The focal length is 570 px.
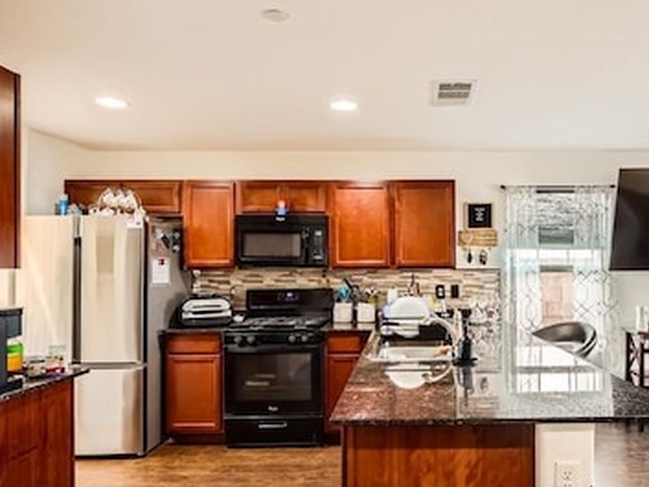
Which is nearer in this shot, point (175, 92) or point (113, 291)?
point (175, 92)

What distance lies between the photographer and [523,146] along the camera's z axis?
471cm

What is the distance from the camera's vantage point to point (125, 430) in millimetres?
4313

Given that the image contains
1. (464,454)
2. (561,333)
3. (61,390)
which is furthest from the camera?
(561,333)

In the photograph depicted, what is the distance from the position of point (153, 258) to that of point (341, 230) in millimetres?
1485

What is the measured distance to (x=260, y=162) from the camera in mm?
5195

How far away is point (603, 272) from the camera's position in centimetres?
480

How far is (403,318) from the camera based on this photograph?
118 inches

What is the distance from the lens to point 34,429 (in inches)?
95.7

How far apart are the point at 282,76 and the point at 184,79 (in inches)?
21.6

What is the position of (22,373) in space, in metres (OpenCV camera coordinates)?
(-1.20, 0.53, 2.49)

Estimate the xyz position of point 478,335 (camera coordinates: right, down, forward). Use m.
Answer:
(1.04, 0.62, 3.71)

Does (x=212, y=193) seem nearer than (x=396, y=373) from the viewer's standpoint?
No

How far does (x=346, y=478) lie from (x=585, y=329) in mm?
3055

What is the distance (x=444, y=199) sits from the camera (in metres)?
4.84

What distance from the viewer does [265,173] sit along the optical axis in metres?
5.18

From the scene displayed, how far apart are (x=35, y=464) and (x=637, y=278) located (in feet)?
15.3

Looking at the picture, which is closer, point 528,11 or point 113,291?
point 528,11

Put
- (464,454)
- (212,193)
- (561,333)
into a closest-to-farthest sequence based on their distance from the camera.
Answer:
(464,454)
(561,333)
(212,193)

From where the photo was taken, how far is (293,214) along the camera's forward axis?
494 centimetres

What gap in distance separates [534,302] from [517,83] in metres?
2.38

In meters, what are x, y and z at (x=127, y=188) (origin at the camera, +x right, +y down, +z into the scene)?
(-1.61, -0.45, 5.09)

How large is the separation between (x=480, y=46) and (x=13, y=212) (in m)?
2.06
